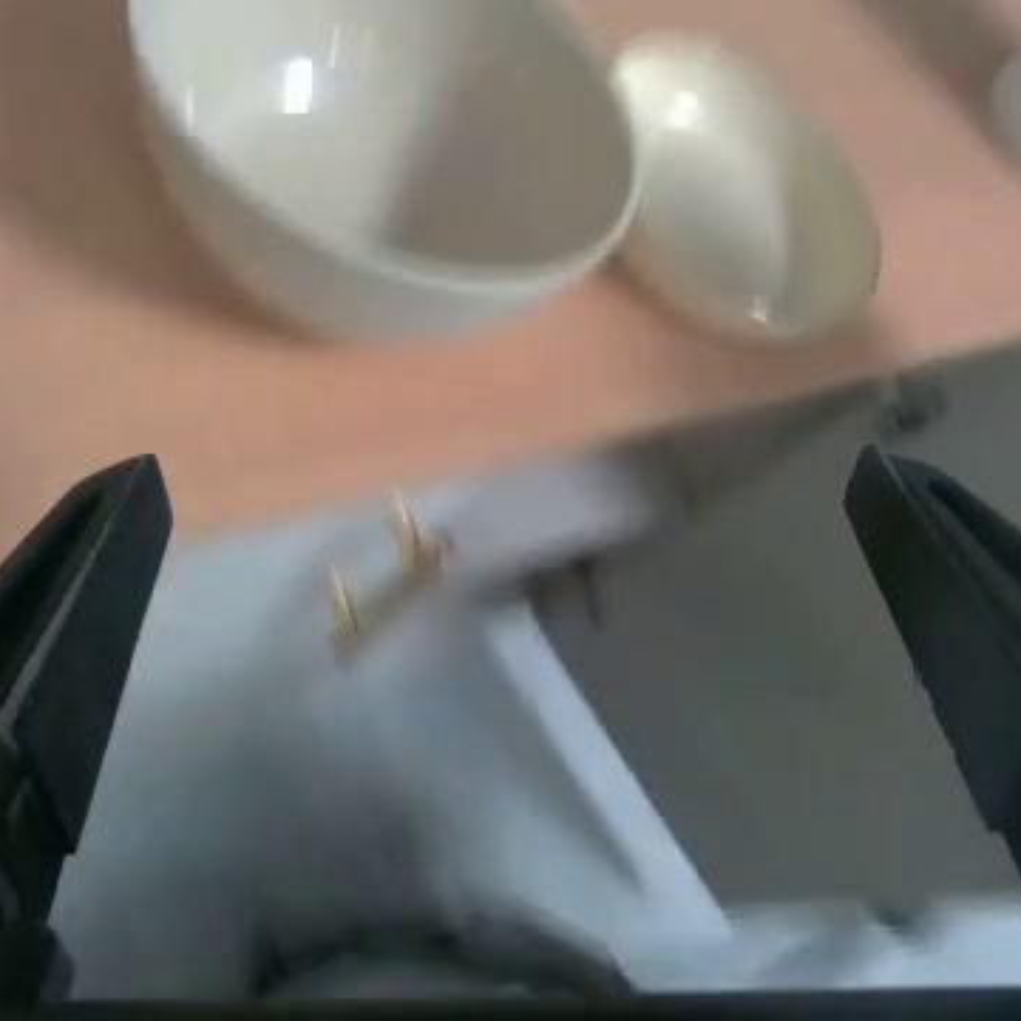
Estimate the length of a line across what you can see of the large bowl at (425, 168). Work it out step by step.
Real span ≈ 12.9 cm
Edges: (163, 168), (633, 168)
Span in the image = 633 - 163 = 470 px
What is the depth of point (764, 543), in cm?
75.3
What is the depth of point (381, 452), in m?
0.260
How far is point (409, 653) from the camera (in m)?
1.082
